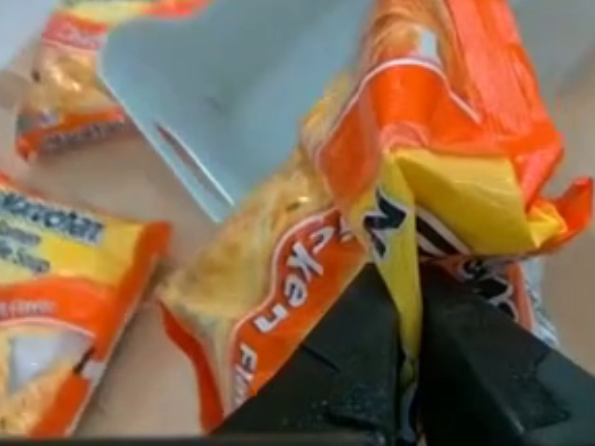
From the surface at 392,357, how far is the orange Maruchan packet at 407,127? Around 3.7 cm.
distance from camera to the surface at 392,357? Around 7.5 cm.
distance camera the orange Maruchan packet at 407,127 Around 9.8 cm.
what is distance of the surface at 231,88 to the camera Around 33.0 cm.
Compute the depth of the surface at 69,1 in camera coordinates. Around 38.7 cm.
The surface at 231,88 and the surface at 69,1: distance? Around 12.7 cm.
